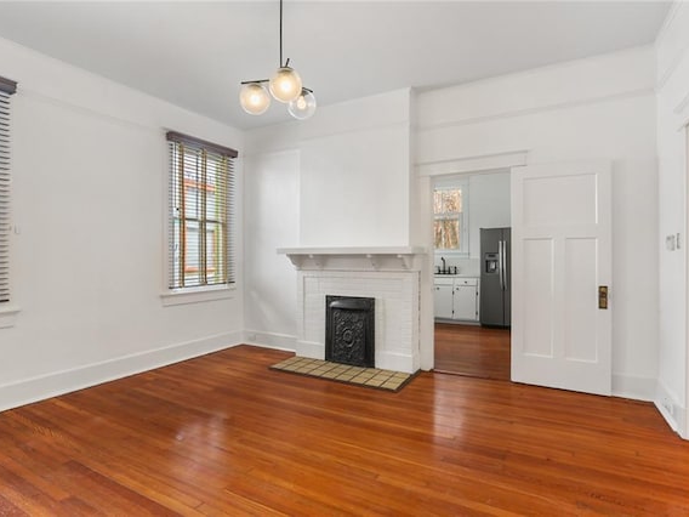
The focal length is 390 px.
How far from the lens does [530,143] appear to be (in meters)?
3.85

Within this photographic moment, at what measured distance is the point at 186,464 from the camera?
238 centimetres

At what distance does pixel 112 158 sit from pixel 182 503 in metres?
3.47

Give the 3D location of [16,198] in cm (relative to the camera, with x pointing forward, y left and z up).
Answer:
(331, 282, 52)

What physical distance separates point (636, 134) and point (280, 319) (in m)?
4.45

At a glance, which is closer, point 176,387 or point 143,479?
point 143,479

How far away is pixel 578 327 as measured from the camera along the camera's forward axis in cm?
359

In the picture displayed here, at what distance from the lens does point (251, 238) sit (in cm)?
565

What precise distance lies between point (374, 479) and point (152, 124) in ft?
14.1

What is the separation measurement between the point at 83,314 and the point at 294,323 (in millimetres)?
2432

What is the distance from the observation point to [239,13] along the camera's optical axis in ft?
9.53

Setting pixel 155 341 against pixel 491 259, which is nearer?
pixel 155 341

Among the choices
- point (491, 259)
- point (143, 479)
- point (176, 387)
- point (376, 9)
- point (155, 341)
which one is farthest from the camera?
point (491, 259)

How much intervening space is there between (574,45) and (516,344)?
9.08 ft

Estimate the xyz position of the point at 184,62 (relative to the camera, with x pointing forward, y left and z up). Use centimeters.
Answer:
(366, 151, 186)

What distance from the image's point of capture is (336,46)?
3.39 m

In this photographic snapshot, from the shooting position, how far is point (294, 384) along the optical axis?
390 centimetres

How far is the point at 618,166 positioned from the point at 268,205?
409cm

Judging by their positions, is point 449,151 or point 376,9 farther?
point 449,151

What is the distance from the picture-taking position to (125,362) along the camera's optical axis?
413 centimetres

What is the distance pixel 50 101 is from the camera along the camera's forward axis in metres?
3.55

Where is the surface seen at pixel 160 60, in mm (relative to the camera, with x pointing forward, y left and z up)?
(3606, 1716, 1853)

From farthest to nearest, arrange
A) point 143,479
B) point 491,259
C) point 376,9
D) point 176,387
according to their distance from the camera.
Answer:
1. point 491,259
2. point 176,387
3. point 376,9
4. point 143,479
